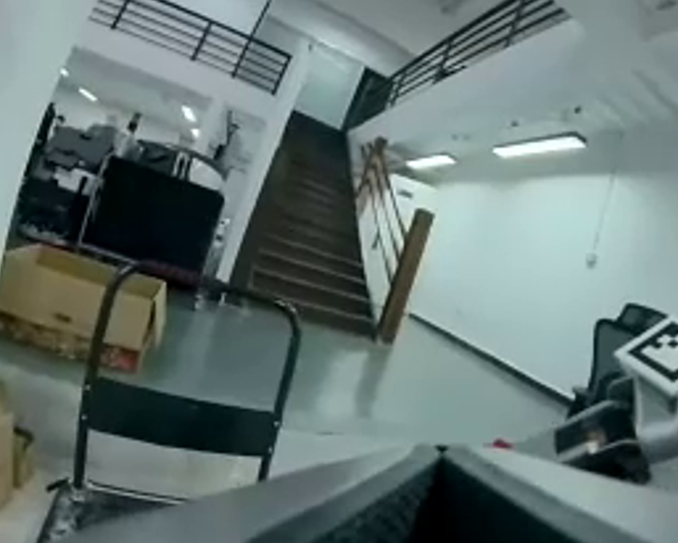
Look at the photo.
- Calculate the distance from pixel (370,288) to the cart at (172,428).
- ~3.20 meters.
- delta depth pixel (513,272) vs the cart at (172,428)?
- ~2.93 meters.
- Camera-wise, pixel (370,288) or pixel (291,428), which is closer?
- Pixel (291,428).
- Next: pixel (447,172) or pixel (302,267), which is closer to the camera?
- Pixel (302,267).
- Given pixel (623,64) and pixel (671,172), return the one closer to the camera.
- Pixel (623,64).
